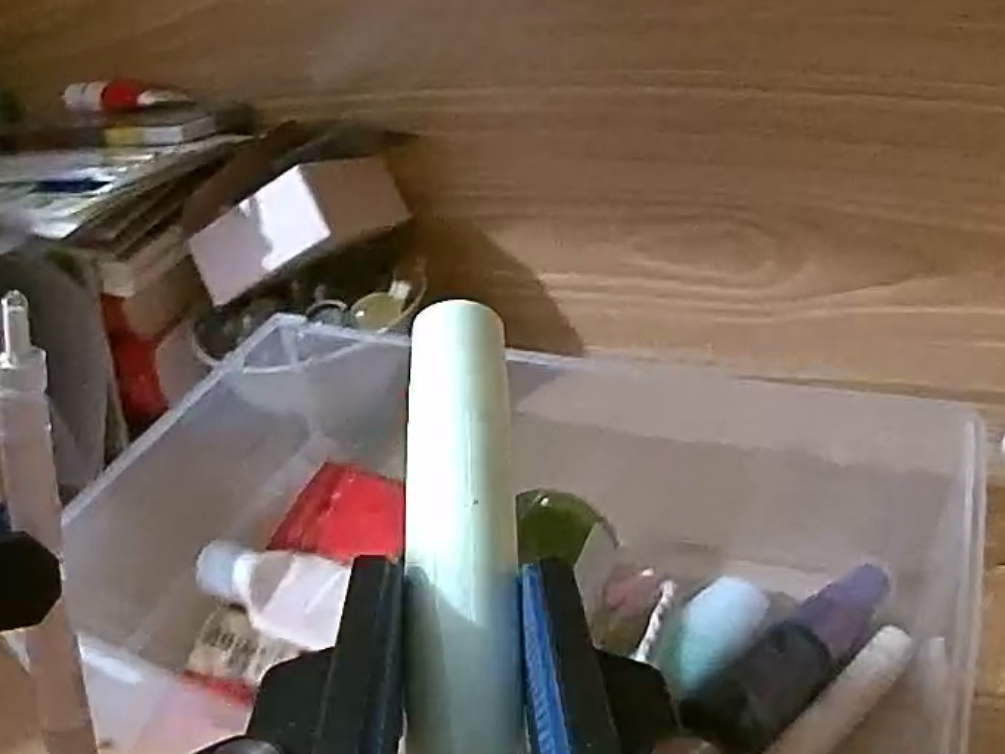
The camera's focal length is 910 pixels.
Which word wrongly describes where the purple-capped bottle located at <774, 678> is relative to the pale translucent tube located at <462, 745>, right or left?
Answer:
left
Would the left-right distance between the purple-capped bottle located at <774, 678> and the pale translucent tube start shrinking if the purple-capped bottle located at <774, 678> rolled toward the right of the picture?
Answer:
no
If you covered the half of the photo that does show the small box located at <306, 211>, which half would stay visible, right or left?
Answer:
right
